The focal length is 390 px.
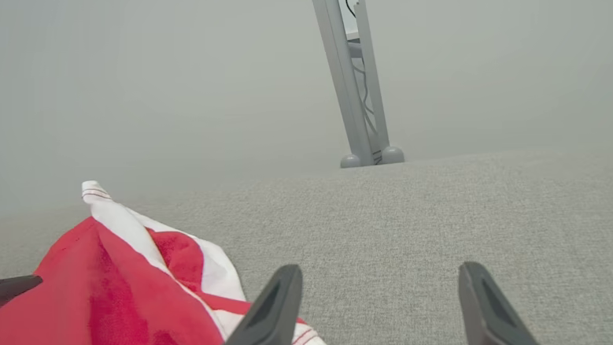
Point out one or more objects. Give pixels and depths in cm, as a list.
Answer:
- grey metal post [345,44]: 64.2 cm

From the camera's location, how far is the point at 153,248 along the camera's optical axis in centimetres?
26.6

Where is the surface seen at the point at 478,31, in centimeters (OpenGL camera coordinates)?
(25.0, 20.6, -57.6)

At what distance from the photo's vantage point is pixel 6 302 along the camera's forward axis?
268 mm

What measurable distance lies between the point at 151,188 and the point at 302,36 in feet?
1.47

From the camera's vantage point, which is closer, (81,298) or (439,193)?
(81,298)

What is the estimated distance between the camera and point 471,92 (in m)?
0.62

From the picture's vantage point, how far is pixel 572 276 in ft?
0.60

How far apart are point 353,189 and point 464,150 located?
40.7cm

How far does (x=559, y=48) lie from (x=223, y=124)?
0.56 meters

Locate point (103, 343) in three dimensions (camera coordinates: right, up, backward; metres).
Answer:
(-0.107, -0.091, -0.213)

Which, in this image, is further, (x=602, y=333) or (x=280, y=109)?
(x=280, y=109)

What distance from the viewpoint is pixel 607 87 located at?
0.55m

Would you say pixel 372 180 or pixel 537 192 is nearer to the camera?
pixel 537 192

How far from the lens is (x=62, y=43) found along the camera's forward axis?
2.465 ft

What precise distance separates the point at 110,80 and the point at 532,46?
69.1 cm

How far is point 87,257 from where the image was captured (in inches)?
10.75

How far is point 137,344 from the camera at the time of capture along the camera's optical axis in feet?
0.68
